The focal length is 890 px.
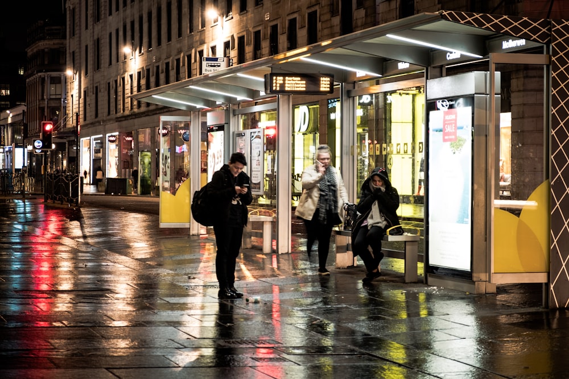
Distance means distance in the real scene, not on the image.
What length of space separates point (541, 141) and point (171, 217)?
37.1 ft

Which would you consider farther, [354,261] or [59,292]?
[354,261]

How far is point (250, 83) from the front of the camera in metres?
15.3

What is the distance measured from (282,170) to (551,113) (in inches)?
233

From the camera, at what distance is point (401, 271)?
1281cm

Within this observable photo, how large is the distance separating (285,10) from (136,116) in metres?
21.1

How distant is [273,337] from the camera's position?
7.90 metres

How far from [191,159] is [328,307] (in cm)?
996

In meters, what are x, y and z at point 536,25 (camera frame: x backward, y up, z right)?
(-9.50, 1.76, 2.69)

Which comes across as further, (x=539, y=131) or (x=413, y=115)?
(x=413, y=115)

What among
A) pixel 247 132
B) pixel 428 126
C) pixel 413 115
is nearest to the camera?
pixel 428 126

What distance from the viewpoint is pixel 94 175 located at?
2771 inches

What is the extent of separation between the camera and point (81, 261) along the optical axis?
14156 millimetres

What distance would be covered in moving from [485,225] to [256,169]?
6486mm

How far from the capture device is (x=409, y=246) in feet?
37.8

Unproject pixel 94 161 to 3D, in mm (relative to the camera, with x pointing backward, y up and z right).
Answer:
(-70938, 2268, -15171)

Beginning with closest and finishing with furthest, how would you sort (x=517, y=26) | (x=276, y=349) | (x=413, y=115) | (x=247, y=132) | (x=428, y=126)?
(x=276, y=349)
(x=517, y=26)
(x=428, y=126)
(x=413, y=115)
(x=247, y=132)

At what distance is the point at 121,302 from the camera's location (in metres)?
9.84

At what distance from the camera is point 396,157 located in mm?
13672

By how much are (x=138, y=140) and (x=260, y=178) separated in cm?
4393

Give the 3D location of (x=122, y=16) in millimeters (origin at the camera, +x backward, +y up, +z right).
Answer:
(-64562, 12548, -11743)

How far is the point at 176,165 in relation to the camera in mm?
19891
